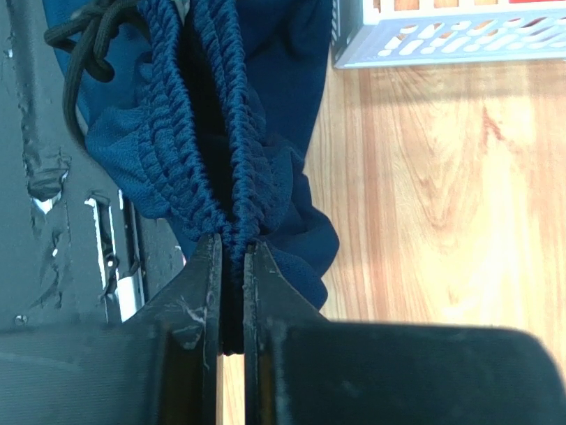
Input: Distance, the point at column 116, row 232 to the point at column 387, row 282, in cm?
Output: 18 centimetres
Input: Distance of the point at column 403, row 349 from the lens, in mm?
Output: 35 millimetres
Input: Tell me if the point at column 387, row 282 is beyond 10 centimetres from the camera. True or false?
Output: true
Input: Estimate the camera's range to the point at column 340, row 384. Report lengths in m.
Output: 0.03 metres
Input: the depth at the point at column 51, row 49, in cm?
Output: 27 centimetres
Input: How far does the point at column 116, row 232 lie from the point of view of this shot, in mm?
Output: 287 millimetres
